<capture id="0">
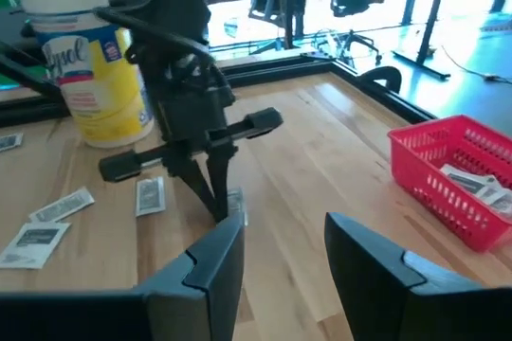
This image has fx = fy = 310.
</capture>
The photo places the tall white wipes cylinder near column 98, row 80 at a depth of 386 mm.
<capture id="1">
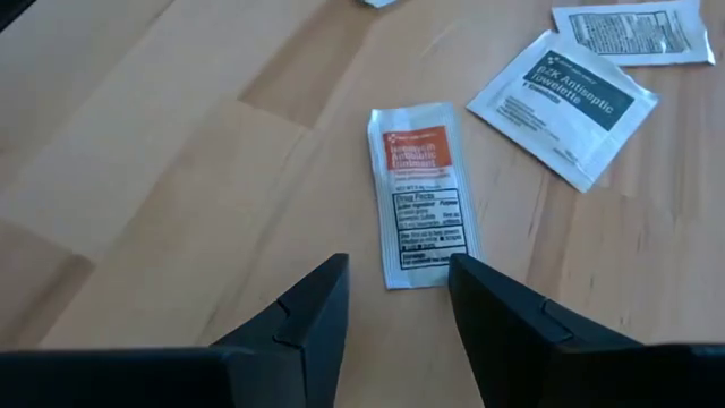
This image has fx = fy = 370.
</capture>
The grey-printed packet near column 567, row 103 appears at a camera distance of 136 mm.
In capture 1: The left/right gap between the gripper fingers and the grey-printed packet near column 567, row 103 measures 63 mm right.
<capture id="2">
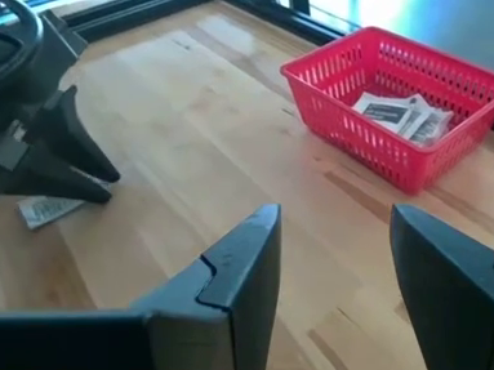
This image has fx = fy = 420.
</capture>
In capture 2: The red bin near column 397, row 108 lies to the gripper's right.
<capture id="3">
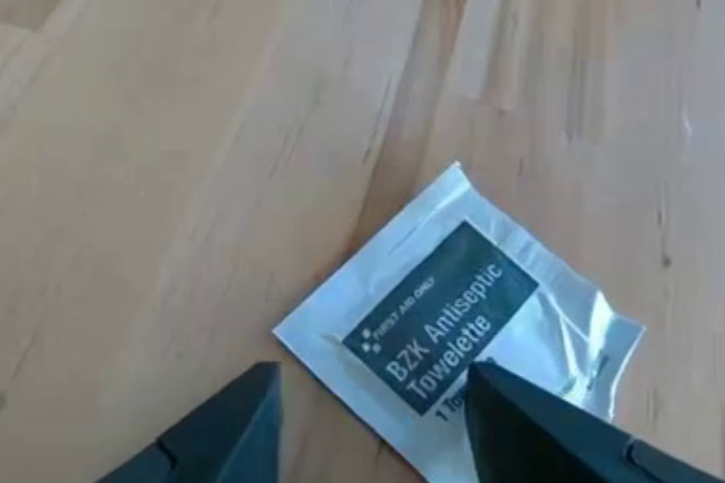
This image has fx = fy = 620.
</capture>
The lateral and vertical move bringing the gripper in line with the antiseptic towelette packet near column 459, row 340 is 14 mm right and 7 mm up.
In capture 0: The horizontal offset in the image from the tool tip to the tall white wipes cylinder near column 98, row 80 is 215 mm left.
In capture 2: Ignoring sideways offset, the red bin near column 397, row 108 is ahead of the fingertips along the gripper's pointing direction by 237 mm.
